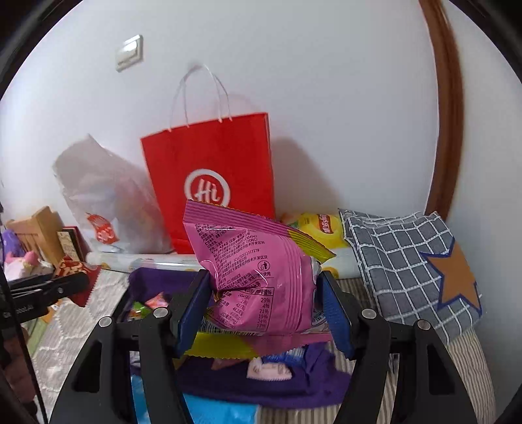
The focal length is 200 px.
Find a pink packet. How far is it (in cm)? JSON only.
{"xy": [263, 279], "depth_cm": 10.0}
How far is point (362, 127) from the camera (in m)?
0.372
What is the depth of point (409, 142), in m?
0.372
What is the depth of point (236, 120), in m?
0.260
